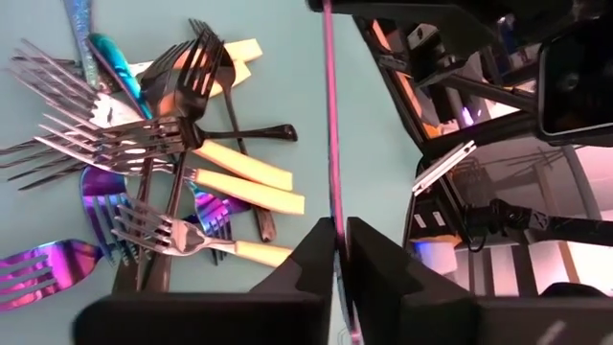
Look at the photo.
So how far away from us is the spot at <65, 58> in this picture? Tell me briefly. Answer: I'd say 7.4 inches.
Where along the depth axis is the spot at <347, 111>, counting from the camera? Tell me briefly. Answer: The camera is 17.6 inches from the spot at <347, 111>.
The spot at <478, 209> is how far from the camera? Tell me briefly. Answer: The depth is 29.1 inches.
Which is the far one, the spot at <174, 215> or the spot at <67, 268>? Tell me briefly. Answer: The spot at <174, 215> sits farther back.
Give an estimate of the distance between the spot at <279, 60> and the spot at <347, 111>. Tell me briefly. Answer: Straight line: 5.3 inches.
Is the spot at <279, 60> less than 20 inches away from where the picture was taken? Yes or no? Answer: Yes
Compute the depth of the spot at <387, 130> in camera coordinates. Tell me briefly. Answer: Depth: 21.6 inches.
